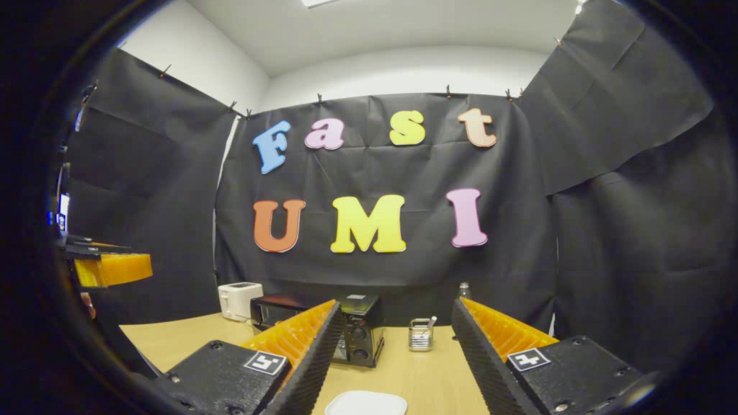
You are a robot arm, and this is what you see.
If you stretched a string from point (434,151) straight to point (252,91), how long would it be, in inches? 91.5
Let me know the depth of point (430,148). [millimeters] 1199
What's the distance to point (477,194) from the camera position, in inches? 40.3
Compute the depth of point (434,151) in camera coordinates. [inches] 46.7
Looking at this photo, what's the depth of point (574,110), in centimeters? 61.4
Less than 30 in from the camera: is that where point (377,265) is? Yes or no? No.
